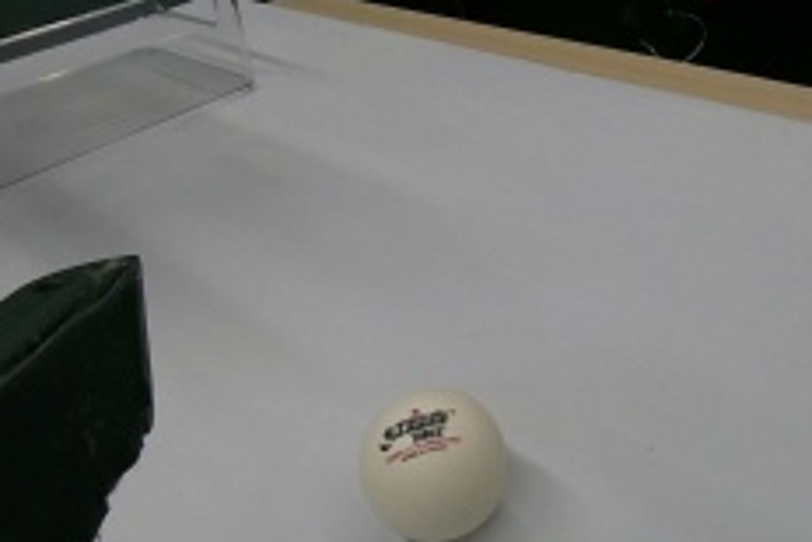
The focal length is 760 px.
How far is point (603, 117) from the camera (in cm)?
43.2
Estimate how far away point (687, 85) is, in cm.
49.0
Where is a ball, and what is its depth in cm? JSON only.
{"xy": [435, 466], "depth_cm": 18.9}
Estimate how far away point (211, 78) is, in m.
0.497
